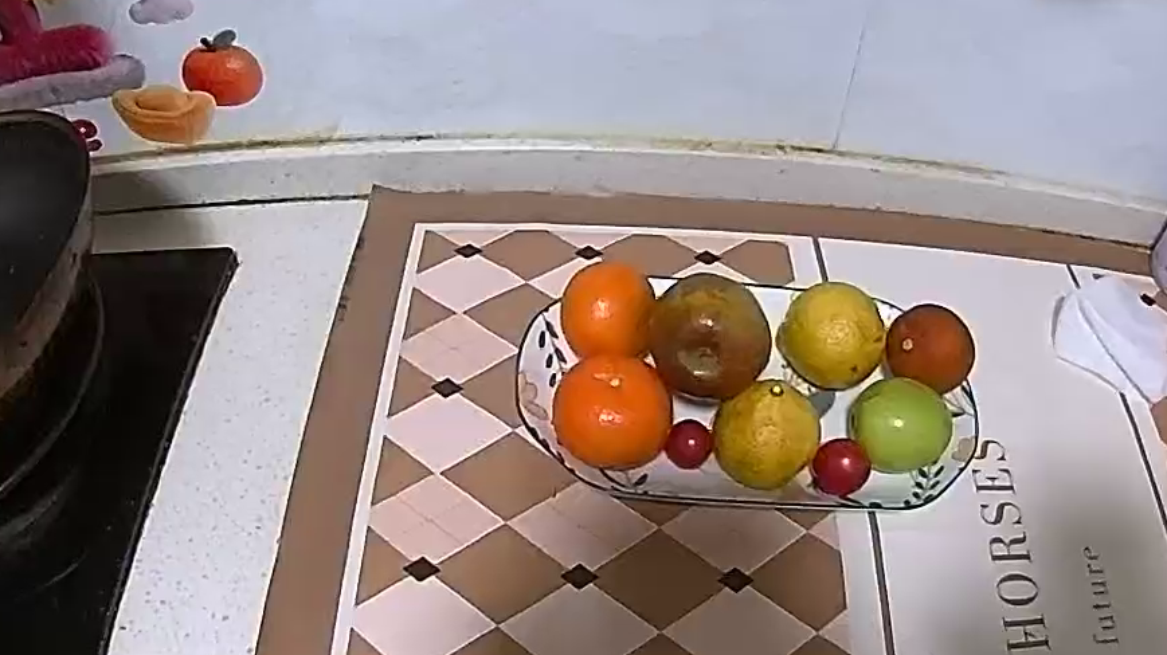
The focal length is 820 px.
If the arm on the image's right takes whichever of the two is further right, which does it take, the green apple or the brown pear? the green apple
Interpolating halfway from the green apple toward the brown pear, is the new point to the right or left of where you started? left
